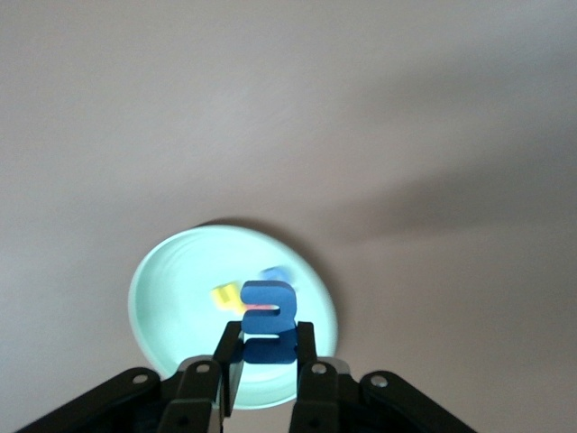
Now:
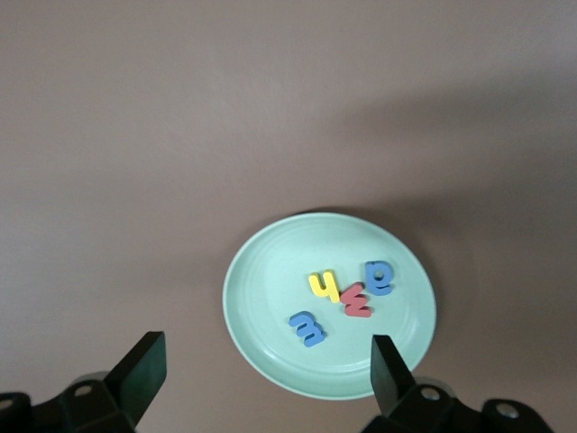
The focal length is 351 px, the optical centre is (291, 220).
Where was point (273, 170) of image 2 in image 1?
[161, 189]
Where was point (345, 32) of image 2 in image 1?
[198, 47]
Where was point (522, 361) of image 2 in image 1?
[435, 349]
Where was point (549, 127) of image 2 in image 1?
[409, 115]
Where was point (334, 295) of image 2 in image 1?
[239, 304]
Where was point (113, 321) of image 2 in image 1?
[48, 351]
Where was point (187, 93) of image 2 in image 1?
[68, 124]
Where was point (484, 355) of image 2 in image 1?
[398, 348]
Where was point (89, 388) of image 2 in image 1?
on the gripper
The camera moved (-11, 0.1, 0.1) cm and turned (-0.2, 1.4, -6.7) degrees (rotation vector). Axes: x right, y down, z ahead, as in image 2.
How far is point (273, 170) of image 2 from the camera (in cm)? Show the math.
Match in image 1: (161, 189)
Lens distortion: small
With the camera's turn undone = (161, 189) rotated by (0.2, -1.4, 6.7) degrees = (156, 172)
Disparity in x = 156 - 273 = -117 px
Pixels from centre = 156 - 291 = -135 px
Depth = (focal length * move right - pixels from centre * move ahead) / disparity = (351 * (-11) - (-135) * 0.1) / (-117) = (-3861 - (-13.5)) / (-117) = -3847.5 / (-117) = 32.9 cm
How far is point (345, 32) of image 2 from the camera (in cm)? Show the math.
Match in image 1: (198, 47)
Lens distortion: small
With the camera's turn undone = (198, 47) rotated by (0.2, -1.4, 6.7) degrees = (210, 34)
Disparity in x = 210 - 345 = -135 px
Pixels from centre = 210 - 291 = -81 px
Depth = (focal length * move right - pixels from centre * move ahead) / disparity = (351 * (-11) - (-81) * 0.1) / (-135) = (-3861 - (-8.1)) / (-135) = -3852.9 / (-135) = 28.5 cm
